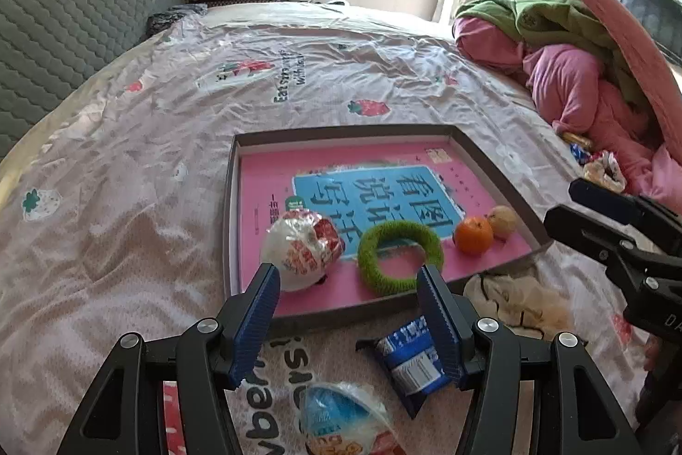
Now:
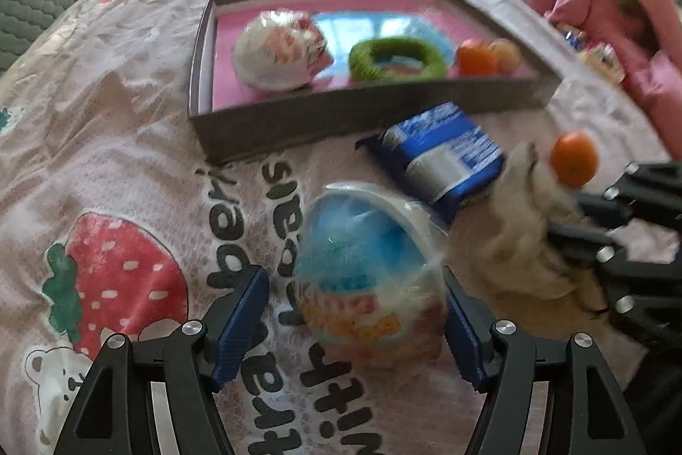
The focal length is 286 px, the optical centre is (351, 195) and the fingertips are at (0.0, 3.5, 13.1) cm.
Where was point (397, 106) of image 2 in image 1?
[393, 307]
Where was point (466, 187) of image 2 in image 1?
[434, 386]
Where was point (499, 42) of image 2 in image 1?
[497, 209]
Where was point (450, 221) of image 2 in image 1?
[418, 406]
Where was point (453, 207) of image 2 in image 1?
[421, 399]
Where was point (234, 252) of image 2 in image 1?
[264, 416]
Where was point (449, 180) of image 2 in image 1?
[420, 383]
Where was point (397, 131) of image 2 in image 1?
[387, 343]
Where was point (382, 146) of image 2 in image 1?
[376, 351]
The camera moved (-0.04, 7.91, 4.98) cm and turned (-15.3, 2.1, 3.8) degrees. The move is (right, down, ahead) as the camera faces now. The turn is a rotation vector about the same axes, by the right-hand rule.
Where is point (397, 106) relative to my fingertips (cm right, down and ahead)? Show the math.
Match in image 1: (393, 307)
Lens distortion: too large to triangulate
Depth by eye ≈ 16.5 cm
Right of the camera ≈ 2.8 cm
Down from the camera ≈ -5.4 cm
Offset = (right, down, depth) - fingertips = (2.8, -5.4, 16.5) - (0.0, 3.5, 13.1) = (2.8, -8.9, 3.4) cm
Between the fingers? no
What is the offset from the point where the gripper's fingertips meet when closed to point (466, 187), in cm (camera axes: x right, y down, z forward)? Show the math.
Match in image 1: (434, 386)
Lens distortion: too large to triangulate
Depth by eye ≈ 12.7 cm
Right of the camera ≈ 5.5 cm
Down from the camera ≈ -0.4 cm
Offset = (right, down, depth) - fingertips = (5.5, -0.4, 12.7) - (0.0, 3.5, 13.1) = (5.5, -3.9, -0.4) cm
Between the fingers? no
